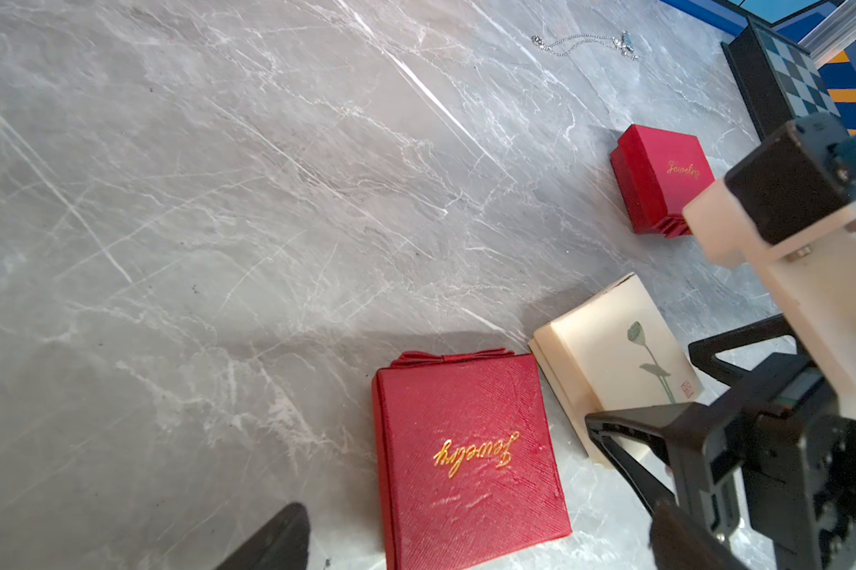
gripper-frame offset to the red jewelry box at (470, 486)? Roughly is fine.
The hand-frame displacement from the fingertips to the red jewelry box at (470, 486) is 0.01 m to the left, 0.05 m down and 0.05 m forward.
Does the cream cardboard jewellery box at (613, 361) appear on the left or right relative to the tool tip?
Right, no doubt.
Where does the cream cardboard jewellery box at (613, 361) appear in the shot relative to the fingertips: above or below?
The cream cardboard jewellery box at (613, 361) appears above the fingertips in the shot.
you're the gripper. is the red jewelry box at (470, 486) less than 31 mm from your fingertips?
No
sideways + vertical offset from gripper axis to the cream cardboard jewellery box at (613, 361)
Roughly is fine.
Move the gripper 0.08 m to the right and 0.04 m down.
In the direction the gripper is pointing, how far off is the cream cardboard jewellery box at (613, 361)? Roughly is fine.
Approximately 0.12 m.
